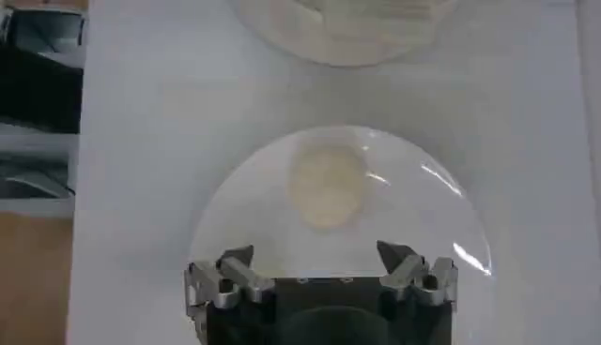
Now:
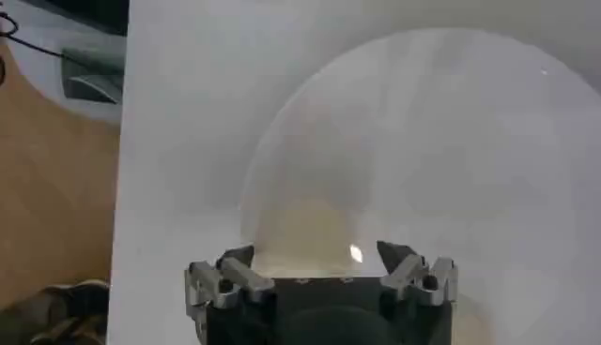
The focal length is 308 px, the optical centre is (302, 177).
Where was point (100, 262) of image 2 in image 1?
out of view
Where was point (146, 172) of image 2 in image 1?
[99, 266]
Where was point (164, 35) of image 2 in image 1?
[111, 150]
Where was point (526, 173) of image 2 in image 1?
[407, 221]
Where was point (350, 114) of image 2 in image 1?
[268, 196]
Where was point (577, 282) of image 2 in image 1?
[462, 298]
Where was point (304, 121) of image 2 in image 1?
[232, 206]
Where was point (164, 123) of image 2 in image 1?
[114, 221]
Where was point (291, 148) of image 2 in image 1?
[224, 229]
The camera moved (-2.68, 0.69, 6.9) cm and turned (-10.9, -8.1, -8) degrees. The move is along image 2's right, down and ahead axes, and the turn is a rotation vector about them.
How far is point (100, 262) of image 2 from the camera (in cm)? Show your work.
Same point in image 1: out of view, so can't triangulate
Depth ≈ 110.6 cm
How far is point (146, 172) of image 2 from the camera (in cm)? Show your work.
Same point in image 1: (99, 266)
Lens distortion: small
Corrected for the turn = (99, 266) rotated by (10.9, 8.1, 8) degrees = (155, 178)
Shift in x = 155 − 146 = 9 px, too small to triangulate
Depth ≈ 26.8 cm
